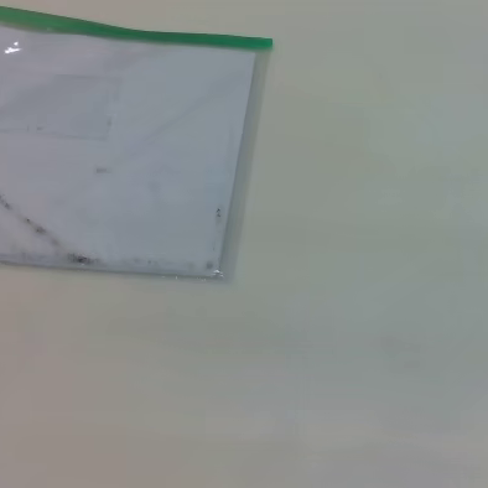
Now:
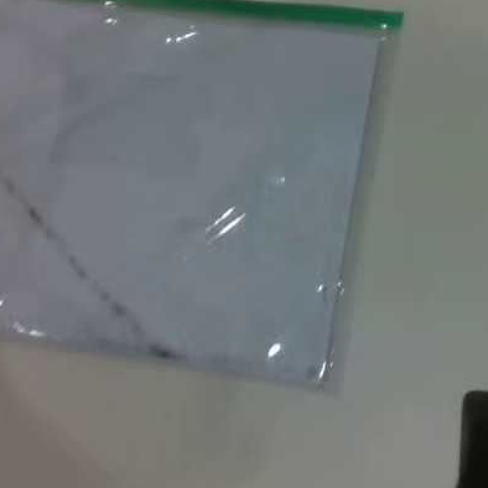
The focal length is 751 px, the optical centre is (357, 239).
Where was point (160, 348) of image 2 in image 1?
[76, 256]
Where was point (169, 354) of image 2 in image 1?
[84, 260]
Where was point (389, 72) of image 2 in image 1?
[263, 73]
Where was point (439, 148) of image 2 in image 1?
[303, 119]
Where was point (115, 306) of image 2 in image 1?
[37, 228]
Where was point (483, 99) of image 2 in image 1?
[333, 90]
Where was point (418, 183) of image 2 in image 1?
[288, 141]
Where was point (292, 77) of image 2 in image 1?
[188, 76]
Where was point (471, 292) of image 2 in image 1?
[332, 208]
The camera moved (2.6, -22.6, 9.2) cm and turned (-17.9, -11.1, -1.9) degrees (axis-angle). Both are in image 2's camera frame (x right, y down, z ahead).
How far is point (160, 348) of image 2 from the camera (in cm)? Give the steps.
In image 1: (76, 256)
Lens distortion: small
Corrected for the turn = (76, 256) rotated by (17.9, 11.1, 1.9) degrees = (229, 13)
Disparity in y = 13 − 348 = -335 px
Pixels from centre = 13 − 239 = -226 px
Depth = (focal length × move down − pixels from centre × move ahead) / disparity = (751 × (-22.6) − (-226) × 9.2) / (-335) = (-16972.6 − (-2079.2)) / (-335) = -14893.4 / (-335) = 44.5 cm
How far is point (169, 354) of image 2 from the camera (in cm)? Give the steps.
In image 1: (84, 260)
Lens distortion: small
Corrected for the turn = (84, 260) rotated by (17.9, 11.1, 1.9) degrees = (236, 17)
Disparity in y = 17 − 354 = -337 px
Pixels from centre = 17 − 239 = -222 px
Depth = (focal length × move down − pixels from centre × move ahead) / disparity = (751 × (-22.6) − (-222) × 9.2) / (-337) = (-16972.6 − (-2042.4)) / (-337) = -14930.2 / (-337) = 44.3 cm
